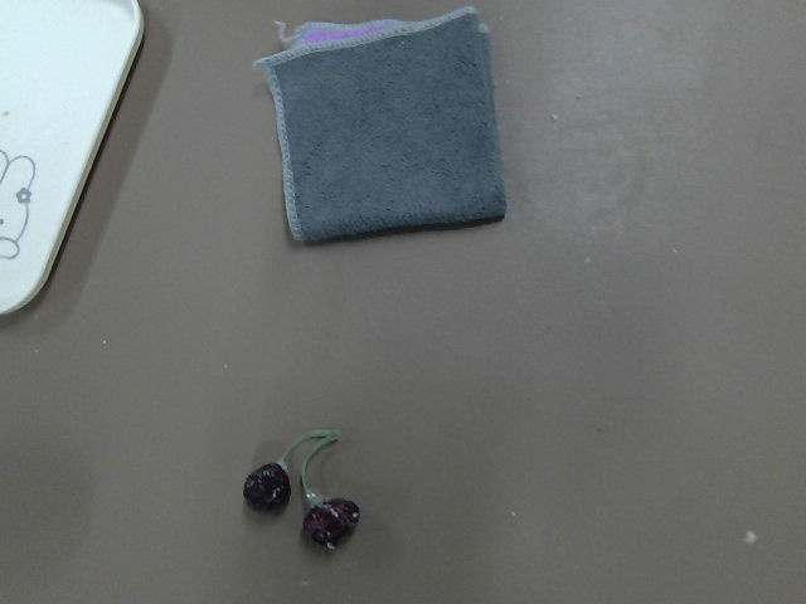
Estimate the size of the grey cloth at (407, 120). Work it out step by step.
Actual size ≈ 12.3 cm
Opposite edges: (279, 135), (494, 111)
Apparent size = √((494 - 279)² + (135 - 111)²) = 216 px
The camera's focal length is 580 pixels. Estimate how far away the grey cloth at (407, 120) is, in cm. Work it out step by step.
Depth = focal length · actual size / apparent size = 580 · 12.3 / 216 = 33.0 cm
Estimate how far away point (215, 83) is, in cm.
35.4
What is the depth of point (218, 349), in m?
0.327
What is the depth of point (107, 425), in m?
0.325
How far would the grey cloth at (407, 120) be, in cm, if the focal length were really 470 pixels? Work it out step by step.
Depth = focal length · actual size / apparent size = 470 · 12.3 / 216 = 26.8 cm
